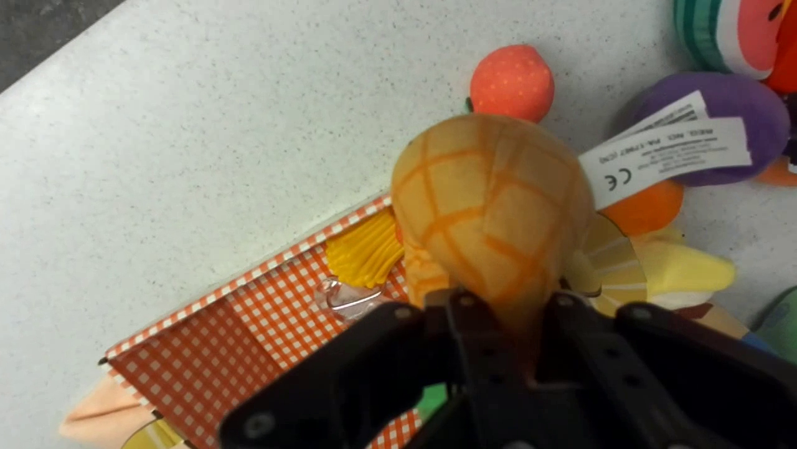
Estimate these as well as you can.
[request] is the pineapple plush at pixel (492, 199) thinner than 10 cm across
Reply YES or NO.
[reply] YES.
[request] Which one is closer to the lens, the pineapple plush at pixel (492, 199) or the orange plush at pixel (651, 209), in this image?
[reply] Going with the pineapple plush.
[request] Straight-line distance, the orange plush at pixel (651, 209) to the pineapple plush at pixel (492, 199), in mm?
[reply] Close to 221 mm.
